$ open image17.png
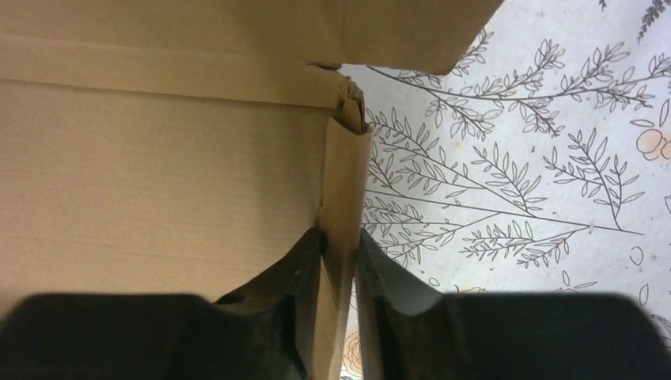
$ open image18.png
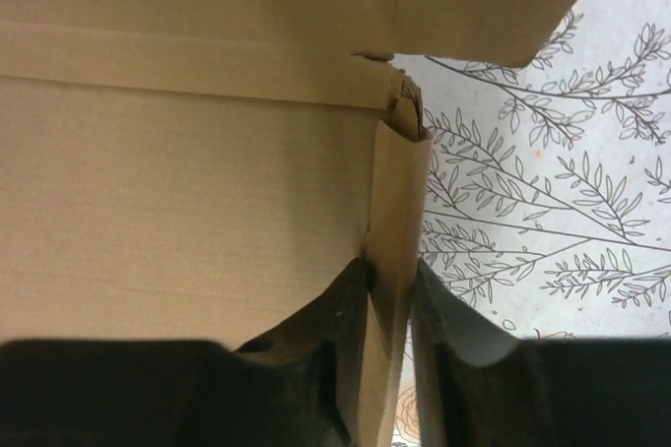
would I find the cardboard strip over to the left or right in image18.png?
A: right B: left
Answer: B
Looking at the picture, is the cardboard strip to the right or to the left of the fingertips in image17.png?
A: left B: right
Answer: A
